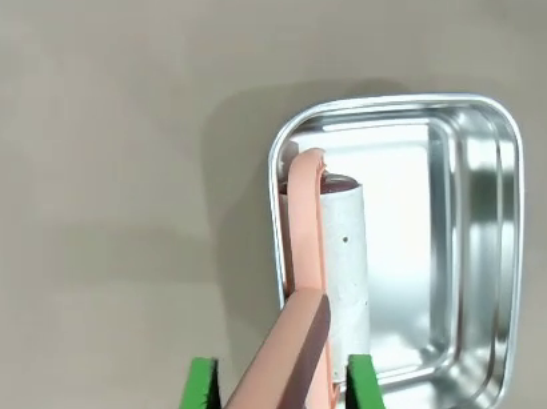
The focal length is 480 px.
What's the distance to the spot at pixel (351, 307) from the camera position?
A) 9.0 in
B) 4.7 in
A)
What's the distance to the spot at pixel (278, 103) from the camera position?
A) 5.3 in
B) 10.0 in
B)
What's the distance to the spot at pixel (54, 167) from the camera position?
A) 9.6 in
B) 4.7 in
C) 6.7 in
A)
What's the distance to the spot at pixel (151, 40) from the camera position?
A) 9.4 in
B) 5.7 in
A)
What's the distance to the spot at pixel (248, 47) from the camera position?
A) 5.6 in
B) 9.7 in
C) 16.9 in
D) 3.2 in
B)
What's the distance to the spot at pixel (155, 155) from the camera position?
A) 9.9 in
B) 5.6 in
A)
